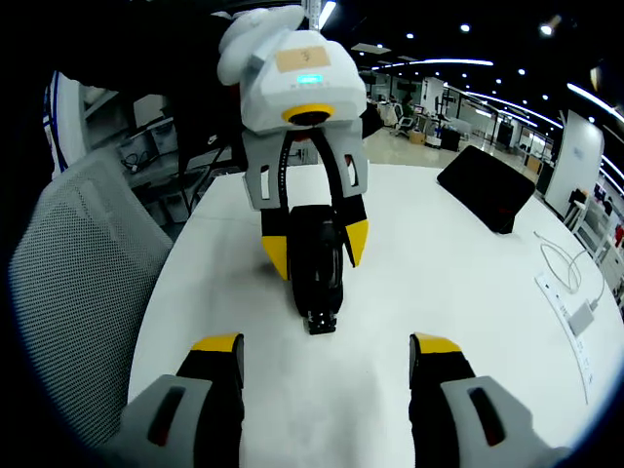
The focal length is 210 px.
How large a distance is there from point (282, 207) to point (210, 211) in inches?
9.79

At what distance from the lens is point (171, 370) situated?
0.418ft

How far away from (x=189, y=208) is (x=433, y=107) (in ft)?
20.407

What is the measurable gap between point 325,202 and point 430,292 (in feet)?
0.738

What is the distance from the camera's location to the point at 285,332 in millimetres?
174

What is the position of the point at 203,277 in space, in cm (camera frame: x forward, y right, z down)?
(22.1, -14.2, 4.6)

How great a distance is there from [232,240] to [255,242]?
0.121ft

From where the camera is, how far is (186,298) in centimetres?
19.4

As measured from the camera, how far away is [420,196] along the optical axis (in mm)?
384

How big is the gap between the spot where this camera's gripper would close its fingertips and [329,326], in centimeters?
4.7

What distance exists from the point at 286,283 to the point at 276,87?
0.187 meters

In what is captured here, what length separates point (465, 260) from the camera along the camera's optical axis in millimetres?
243

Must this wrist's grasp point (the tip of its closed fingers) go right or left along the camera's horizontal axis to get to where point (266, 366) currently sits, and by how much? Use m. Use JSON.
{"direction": "left", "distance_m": 0.049}

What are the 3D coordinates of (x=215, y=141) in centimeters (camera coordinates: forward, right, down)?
(87.0, -52.7, -49.3)

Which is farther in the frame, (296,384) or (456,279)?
(456,279)

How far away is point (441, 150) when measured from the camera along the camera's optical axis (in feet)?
12.106

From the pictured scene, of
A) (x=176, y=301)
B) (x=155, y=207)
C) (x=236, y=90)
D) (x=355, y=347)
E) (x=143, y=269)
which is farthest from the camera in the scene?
(x=155, y=207)

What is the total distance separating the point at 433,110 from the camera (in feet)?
14.188

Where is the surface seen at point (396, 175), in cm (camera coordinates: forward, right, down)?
(46.0, 18.4, -15.2)

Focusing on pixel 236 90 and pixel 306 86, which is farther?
pixel 236 90

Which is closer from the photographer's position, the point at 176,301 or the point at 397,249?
the point at 176,301

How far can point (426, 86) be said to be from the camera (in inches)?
160.16

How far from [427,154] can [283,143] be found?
406.9 centimetres

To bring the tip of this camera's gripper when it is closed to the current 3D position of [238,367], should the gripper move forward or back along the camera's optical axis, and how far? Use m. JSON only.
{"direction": "back", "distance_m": 0.050}

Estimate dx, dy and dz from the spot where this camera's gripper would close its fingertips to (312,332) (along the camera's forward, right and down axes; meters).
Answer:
(0.044, -0.011, 0.021)

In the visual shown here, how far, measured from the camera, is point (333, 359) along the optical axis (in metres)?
0.155

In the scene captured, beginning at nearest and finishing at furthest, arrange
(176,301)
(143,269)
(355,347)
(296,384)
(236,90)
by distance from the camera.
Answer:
(236,90) < (296,384) < (355,347) < (176,301) < (143,269)
